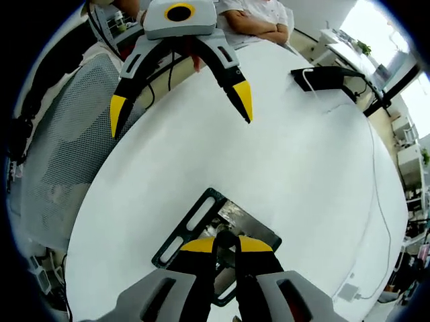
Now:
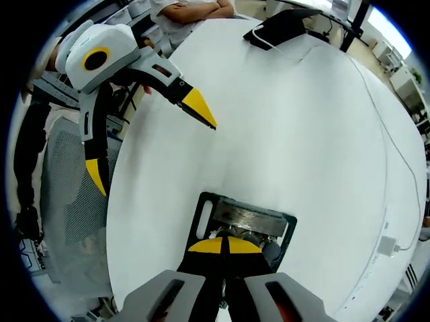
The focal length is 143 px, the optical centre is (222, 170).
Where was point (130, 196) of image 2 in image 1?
[131, 162]
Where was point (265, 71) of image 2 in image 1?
[297, 108]
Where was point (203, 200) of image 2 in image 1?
[206, 195]
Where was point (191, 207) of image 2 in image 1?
[191, 197]
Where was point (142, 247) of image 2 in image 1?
[119, 217]
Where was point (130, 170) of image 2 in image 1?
[143, 137]
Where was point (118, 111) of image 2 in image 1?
hidden
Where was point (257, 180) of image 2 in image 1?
[260, 195]
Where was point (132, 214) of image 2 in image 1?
[124, 180]
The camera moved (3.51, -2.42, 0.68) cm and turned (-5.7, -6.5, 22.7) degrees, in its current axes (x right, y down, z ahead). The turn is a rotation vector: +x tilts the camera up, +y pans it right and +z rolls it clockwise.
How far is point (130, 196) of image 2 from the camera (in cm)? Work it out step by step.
Same point in image 1: (131, 162)
Lens distortion: too large to triangulate
Depth ≈ 20.4 cm
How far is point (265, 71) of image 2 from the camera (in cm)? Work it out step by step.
Same point in image 1: (297, 108)
Lens distortion: too large to triangulate
Depth ≈ 20.6 cm
